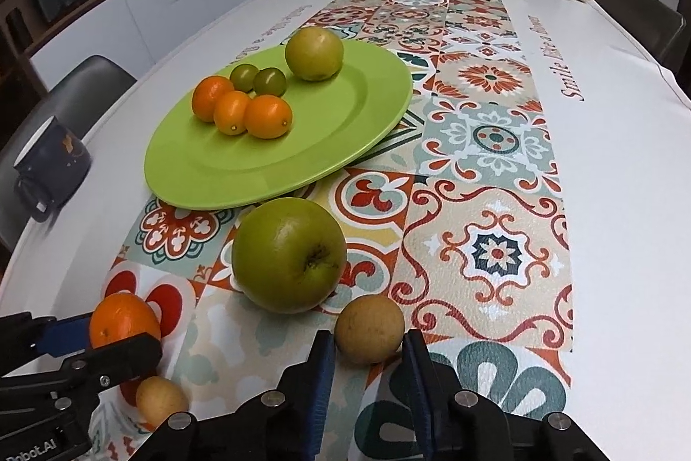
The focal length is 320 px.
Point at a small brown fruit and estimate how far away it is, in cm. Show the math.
Position in the image: (370, 329)
Edges: (334, 332), (405, 327)
Span in pixels = sqrt((405 - 334)^2 + (332 - 327)^2) = 71 px
Real span: about 2.7 cm
Depth = focal length * real span / span in pixels = 320 * 2.7 / 71 = 12.2 cm
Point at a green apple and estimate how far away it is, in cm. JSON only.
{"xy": [289, 255], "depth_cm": 11.3}
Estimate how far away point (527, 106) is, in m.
0.21
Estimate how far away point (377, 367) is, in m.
0.13
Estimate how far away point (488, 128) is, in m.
0.20
